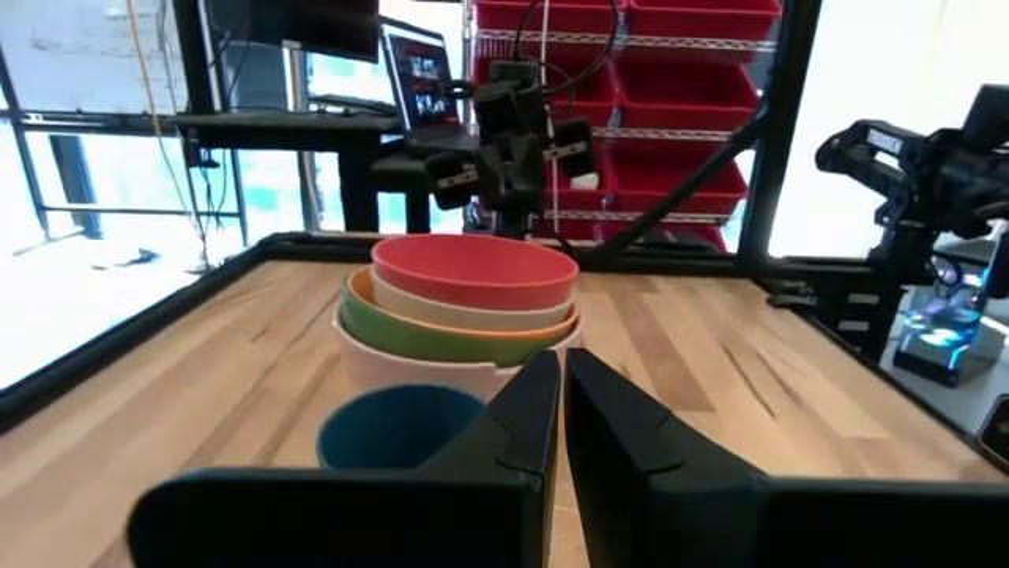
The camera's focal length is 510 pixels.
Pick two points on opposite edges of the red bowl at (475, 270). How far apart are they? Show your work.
Physical span ≈ 13.1 cm
Edges: (374, 261), (574, 281)
Span in the image = √((574 − 374)² + (281 − 261)²) = 201 px
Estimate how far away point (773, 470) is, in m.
0.362
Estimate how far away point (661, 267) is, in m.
0.786
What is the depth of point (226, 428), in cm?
37.9
